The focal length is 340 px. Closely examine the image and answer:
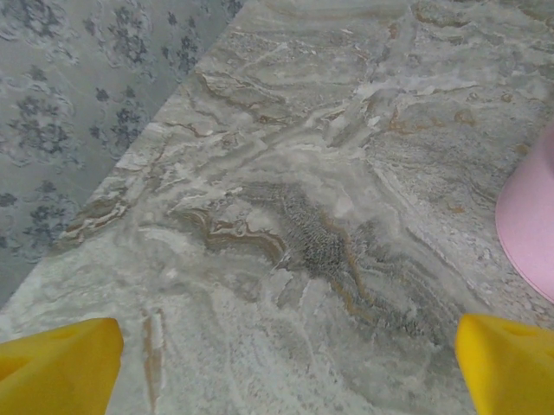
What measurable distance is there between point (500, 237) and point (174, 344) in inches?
7.44

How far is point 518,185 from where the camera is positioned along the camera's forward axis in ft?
0.57

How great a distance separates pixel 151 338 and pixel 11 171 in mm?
173

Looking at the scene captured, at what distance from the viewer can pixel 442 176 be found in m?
0.21

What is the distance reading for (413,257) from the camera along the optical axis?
189 mm

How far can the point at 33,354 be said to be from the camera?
2.78 inches

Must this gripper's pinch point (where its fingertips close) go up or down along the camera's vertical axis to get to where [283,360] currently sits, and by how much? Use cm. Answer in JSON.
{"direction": "down", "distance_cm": 4.3}

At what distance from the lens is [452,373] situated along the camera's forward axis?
0.518 feet

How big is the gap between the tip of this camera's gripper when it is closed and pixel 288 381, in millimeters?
91

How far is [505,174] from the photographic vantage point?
8.08 inches

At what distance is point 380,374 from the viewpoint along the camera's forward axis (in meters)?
0.16

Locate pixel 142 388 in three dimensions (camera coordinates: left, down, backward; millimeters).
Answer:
(74, 96, -178)

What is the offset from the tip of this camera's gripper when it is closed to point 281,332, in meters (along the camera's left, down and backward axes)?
(0.001, 0.031, -0.088)

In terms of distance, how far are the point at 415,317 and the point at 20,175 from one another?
0.29m

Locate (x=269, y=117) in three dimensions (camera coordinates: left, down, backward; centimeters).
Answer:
(0.9, -7.1, -26.5)

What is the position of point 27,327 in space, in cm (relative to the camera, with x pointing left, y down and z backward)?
(15.8, 7.4, -20.8)

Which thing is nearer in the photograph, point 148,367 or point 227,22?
point 148,367

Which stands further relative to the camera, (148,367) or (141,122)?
(141,122)

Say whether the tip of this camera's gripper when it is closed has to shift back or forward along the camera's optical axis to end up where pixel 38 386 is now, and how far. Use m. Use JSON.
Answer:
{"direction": "back", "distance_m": 0.028}

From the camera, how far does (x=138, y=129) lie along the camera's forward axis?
347 mm

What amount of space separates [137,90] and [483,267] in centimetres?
33.0

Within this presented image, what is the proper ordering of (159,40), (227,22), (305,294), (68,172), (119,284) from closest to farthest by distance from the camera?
(305,294), (119,284), (68,172), (159,40), (227,22)

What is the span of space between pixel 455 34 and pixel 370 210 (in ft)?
0.61

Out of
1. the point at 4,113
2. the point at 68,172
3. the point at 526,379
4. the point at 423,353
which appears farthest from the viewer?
the point at 68,172

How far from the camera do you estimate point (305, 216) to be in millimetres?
214

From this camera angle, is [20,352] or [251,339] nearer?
[20,352]

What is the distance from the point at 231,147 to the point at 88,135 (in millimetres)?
142
